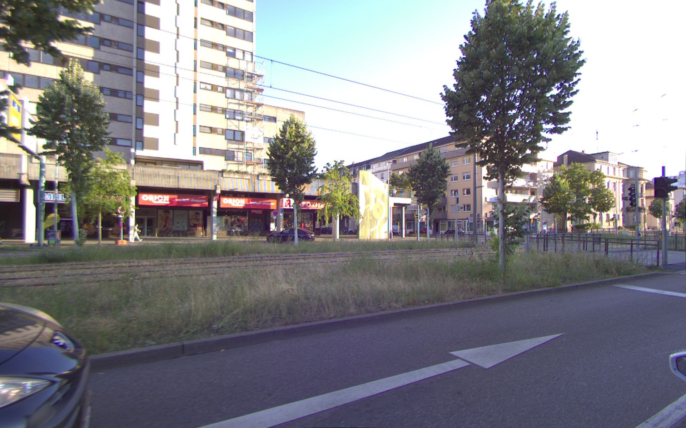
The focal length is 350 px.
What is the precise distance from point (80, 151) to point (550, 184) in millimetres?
36657

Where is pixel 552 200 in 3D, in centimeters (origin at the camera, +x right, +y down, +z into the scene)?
(1965, -148, 3336)

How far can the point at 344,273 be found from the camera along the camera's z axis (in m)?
7.64

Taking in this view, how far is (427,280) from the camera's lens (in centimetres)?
681

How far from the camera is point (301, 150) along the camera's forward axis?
61.9 ft

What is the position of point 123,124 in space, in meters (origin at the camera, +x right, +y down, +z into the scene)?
(-26.29, -10.50, 41.60)

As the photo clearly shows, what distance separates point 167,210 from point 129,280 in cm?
3482

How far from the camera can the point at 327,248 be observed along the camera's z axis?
1794cm

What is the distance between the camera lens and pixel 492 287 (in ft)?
23.1

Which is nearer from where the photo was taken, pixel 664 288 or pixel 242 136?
pixel 664 288

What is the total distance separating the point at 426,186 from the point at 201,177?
71.7 ft

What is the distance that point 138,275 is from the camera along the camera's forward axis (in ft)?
25.0

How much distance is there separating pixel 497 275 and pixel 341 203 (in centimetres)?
2700

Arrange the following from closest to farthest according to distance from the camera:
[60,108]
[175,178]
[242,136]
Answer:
[60,108]
[175,178]
[242,136]

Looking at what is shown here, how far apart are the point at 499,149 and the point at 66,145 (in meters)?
15.3

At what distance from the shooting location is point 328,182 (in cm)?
3501

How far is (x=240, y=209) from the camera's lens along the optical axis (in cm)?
5137

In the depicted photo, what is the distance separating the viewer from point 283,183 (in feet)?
62.6

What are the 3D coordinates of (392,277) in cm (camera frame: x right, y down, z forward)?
(103, 129, 778)

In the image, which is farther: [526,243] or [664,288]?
[526,243]

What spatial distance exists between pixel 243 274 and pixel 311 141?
14.0 meters

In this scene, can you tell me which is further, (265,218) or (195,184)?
(265,218)

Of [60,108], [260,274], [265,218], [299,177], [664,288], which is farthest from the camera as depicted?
[265,218]
